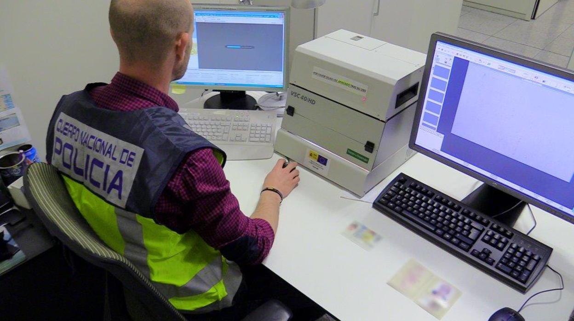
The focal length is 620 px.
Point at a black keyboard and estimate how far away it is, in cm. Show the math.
Pixel: (465, 233)
Endpoints: (383, 190), (541, 272)
Size in pixels = √((541 - 383)² + (272 - 190)²) = 178 px
Physical size ≈ 44.2 cm
Depth = focal length · physical size / size in pixels = 620 · 44.2 / 178 = 154.0 cm
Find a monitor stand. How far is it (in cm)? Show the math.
Pixel: (495, 203)
Endpoints: (468, 194), (521, 212)
Size in pixels = √((521 - 468)² + (212 - 194)²) = 56 px
Physical size ≈ 14.7 cm
Depth = focal length · physical size / size in pixels = 620 · 14.7 / 56 = 162.8 cm
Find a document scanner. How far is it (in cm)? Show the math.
Pixel: (351, 108)
Endpoints: (332, 180), (369, 37)
Size in pixels = √((369 - 332)² + (180 - 37)²) = 148 px
Physical size ≈ 40.6 cm
Depth = focal length · physical size / size in pixels = 620 · 40.6 / 148 = 170.1 cm
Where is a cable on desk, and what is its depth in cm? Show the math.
Pixel: (545, 290)
Endpoints: (516, 311), (561, 275)
Size in pixels = √((561 - 516)² + (311 - 275)²) = 58 px
Physical size ≈ 13.4 cm
Depth = focal length · physical size / size in pixels = 620 · 13.4 / 58 = 143.2 cm
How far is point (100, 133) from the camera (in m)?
1.344
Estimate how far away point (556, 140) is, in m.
1.392
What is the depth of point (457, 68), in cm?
148.5
